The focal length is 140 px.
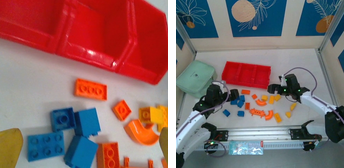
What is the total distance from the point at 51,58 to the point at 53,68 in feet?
0.058

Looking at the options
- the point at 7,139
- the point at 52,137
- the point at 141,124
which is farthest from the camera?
the point at 141,124

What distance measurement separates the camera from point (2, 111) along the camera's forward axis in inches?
7.64

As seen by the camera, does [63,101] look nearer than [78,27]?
Yes

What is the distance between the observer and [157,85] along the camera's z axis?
36.5 centimetres

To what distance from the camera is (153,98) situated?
342mm

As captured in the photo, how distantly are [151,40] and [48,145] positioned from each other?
0.338 metres

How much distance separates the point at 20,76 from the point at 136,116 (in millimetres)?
244

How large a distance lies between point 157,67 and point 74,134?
24.1cm

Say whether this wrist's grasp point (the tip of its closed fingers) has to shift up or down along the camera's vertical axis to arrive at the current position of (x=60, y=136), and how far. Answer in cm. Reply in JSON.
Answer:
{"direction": "down", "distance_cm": 4.1}

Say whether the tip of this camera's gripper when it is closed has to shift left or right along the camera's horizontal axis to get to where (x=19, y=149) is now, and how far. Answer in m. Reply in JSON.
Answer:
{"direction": "left", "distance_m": 0.048}

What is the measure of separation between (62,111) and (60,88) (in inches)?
1.81

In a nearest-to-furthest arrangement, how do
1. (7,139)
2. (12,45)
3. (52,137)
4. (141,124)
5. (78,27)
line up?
1. (7,139)
2. (52,137)
3. (12,45)
4. (141,124)
5. (78,27)

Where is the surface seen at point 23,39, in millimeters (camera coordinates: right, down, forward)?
(-89, -66, 204)

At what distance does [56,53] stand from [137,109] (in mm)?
215

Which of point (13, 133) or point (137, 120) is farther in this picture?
point (137, 120)

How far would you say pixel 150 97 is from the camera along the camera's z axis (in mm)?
336

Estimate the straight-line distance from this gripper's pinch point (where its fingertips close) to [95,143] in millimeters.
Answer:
125

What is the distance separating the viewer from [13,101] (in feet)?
0.669

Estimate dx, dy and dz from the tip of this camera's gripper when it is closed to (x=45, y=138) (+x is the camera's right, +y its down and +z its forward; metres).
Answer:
(-0.057, 0.038, 0.093)

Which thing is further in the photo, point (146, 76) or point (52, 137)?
point (146, 76)

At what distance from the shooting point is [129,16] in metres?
0.265

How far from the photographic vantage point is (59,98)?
0.236 metres

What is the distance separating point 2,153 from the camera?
0.251 ft

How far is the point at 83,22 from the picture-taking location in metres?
0.305

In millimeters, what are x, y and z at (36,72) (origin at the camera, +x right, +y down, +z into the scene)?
(-79, -20, 232)

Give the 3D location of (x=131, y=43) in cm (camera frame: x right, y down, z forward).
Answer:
(8.4, -7.3, 24.2)
